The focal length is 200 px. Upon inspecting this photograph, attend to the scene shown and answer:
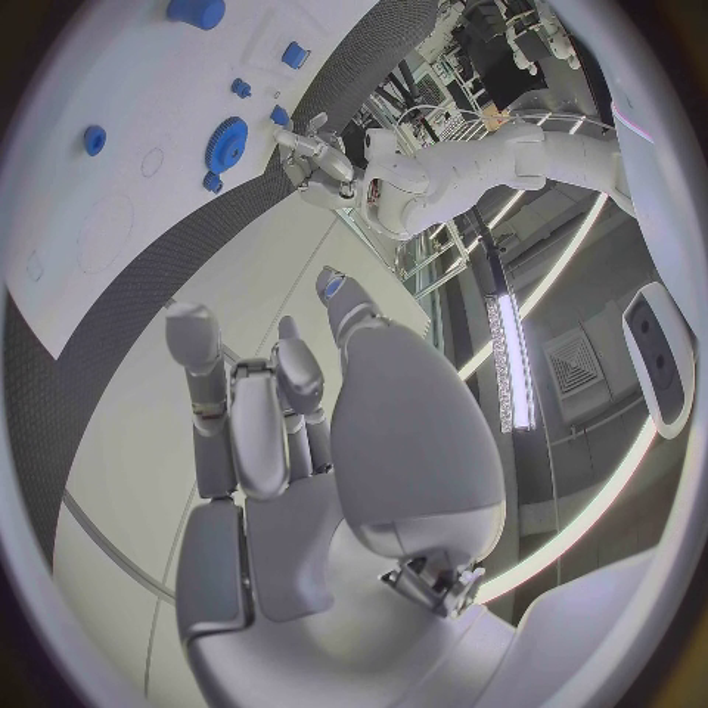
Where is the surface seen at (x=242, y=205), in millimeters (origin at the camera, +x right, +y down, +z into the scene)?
(-206, -234, 320)

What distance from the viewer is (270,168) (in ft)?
1.03

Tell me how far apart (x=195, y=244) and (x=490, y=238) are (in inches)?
32.52

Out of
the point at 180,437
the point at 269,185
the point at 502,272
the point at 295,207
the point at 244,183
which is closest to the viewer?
the point at 244,183

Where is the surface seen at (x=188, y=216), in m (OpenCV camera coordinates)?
(-0.208, -0.144, 0.187)

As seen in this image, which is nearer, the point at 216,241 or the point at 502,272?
the point at 216,241

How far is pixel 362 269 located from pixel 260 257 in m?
0.65

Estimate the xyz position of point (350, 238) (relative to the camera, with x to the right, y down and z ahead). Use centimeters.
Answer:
(1.8, -61.9, 125.0)

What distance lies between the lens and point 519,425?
418 mm

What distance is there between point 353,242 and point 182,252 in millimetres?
1175

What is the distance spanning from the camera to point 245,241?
962 mm

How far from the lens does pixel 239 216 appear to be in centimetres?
34.0

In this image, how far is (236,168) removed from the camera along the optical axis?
0.695ft

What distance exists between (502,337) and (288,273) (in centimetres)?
112.4

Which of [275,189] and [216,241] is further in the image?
[275,189]

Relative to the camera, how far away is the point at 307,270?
1219 millimetres

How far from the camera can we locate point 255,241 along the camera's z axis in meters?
1.00

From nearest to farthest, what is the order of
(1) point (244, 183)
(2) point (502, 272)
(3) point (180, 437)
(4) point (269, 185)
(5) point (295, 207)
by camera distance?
(1) point (244, 183) → (4) point (269, 185) → (2) point (502, 272) → (3) point (180, 437) → (5) point (295, 207)

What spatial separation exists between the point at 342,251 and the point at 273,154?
1.01 metres

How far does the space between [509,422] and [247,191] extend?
0.78 metres

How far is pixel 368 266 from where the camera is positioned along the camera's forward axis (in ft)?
4.26

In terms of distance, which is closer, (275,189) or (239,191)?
(239,191)

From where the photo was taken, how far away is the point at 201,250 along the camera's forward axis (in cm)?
27.7
